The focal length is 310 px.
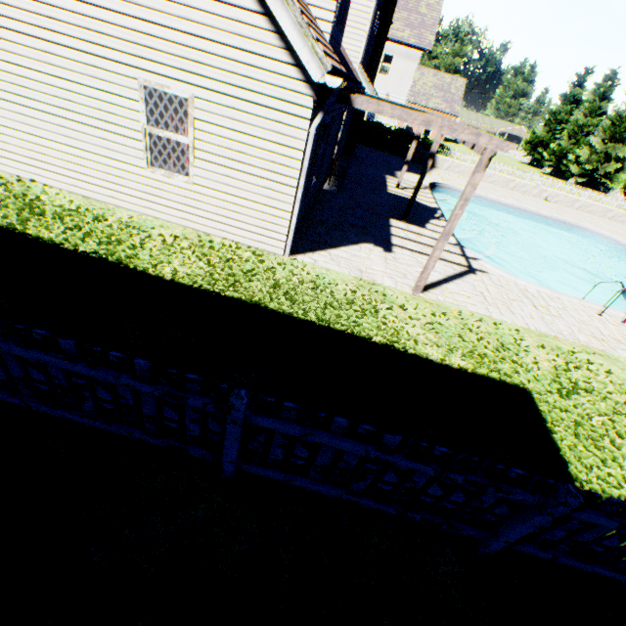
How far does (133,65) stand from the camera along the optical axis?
17.7ft

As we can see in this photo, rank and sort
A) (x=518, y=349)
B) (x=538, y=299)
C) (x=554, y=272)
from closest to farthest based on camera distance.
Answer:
(x=518, y=349), (x=538, y=299), (x=554, y=272)

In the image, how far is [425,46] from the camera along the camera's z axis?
25719 mm

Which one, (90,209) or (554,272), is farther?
(554,272)

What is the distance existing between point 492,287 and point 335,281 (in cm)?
468

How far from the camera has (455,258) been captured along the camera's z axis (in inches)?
372

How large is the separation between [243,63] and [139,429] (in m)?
5.65

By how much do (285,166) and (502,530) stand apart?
610 cm

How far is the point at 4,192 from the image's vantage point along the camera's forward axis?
6.36 metres

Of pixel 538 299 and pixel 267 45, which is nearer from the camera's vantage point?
pixel 267 45

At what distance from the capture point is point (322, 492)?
3.05m

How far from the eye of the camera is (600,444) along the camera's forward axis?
4836 millimetres

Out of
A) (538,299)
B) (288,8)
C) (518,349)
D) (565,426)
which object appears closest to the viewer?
(288,8)

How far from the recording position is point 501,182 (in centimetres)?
2289

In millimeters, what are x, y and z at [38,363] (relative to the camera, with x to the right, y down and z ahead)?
(-2349, 431, 2680)

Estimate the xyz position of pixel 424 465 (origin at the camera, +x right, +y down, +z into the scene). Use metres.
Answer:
(0.90, 1.23, 2.52)

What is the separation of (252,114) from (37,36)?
391 centimetres

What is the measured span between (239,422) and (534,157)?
61.6 metres

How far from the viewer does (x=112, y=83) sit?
5.62 m

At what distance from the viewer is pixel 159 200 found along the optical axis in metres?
6.74

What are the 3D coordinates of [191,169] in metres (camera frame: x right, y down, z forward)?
(-2.43, -2.86, 6.24)

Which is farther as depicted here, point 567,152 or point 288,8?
point 567,152

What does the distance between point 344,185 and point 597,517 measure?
12738 millimetres
